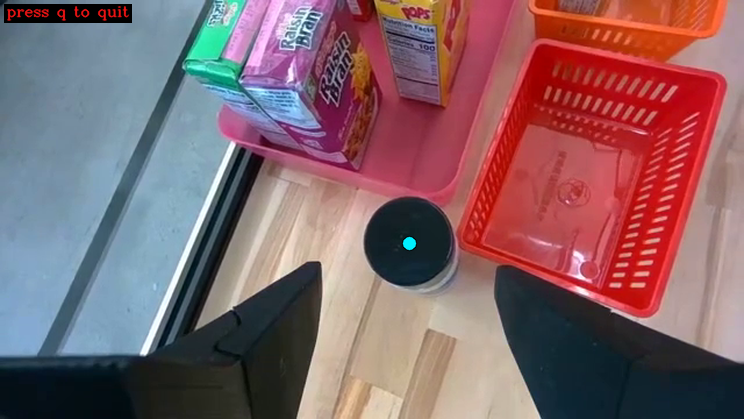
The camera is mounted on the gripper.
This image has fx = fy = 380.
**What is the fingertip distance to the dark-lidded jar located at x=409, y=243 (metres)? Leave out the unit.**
0.074

